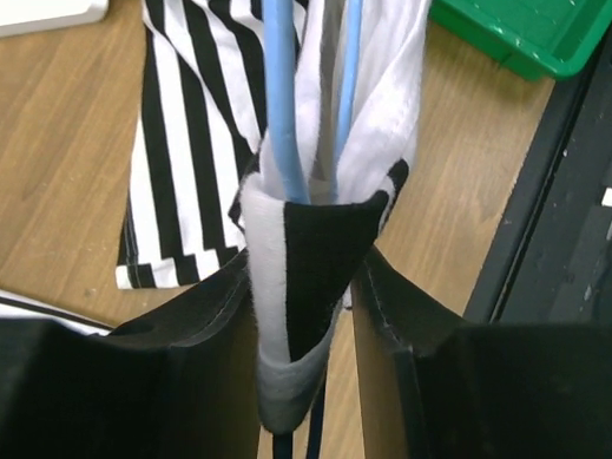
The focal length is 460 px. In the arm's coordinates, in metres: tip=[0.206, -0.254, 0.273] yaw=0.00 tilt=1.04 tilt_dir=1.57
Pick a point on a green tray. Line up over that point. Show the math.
Green tray: pixel (540, 31)
Spot straight below the gripper: (313, 239)
Offset right in the picture ≈ 0.203 m
Offset up in the picture ≈ 0.205 m
Picture right, in the arm's axes = (cos(yaw), sin(yaw)) = (cos(0.00), sin(0.00)) = (1.000, 0.000)
Picture up, in the arm's axes = (-sin(yaw), cos(yaw)) = (0.000, 1.000)
Move = offset right × picture right + offset up × picture up = 0.203 × (1.000, 0.000) + 0.205 × (0.000, 1.000) = (0.203, 0.205) m
New position = tip + move = (0.206, -0.254) + (0.203, 0.205) = (0.409, -0.049) m
Length of the move = √(0.203² + 0.205²) = 0.289 m
Already lined up (within 0.02 m)? 0.289 ≥ 0.02, so no
